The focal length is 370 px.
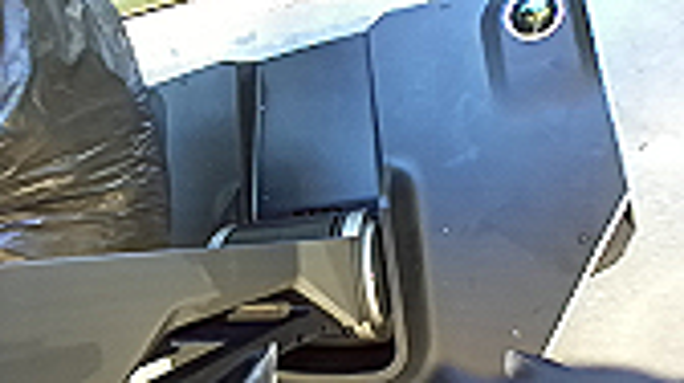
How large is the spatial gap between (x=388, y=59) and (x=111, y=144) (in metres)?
0.315

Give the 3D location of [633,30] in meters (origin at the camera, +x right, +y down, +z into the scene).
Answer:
(0.470, -0.259, 0.589)

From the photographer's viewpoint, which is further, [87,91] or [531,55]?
[531,55]

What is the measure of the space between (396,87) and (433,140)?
81 millimetres

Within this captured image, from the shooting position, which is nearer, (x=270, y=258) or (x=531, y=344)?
(x=270, y=258)

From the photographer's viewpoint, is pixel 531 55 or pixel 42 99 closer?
pixel 42 99

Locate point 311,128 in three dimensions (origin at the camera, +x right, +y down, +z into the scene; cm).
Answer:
(-4.0, -8.6, 50.4)

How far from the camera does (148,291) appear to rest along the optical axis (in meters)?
0.153

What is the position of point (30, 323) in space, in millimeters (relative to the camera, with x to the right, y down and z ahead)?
(-100, 43, 119)

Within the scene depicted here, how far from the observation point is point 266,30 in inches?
30.72

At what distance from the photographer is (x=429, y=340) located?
14.53 inches

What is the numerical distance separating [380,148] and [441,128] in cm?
7.2

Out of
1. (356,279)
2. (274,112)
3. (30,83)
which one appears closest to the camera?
(30,83)

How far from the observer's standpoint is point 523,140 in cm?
37.9

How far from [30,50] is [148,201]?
119 mm

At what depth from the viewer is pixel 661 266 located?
56.9 cm

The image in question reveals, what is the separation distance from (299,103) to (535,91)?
29.4 centimetres

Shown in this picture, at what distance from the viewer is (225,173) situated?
51.1cm

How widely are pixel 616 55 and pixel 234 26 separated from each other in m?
0.727

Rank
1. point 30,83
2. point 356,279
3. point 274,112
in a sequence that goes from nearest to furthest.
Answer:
point 30,83, point 356,279, point 274,112

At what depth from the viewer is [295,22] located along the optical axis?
0.763 m

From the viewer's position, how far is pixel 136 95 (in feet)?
0.946

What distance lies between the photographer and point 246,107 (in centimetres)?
53.2
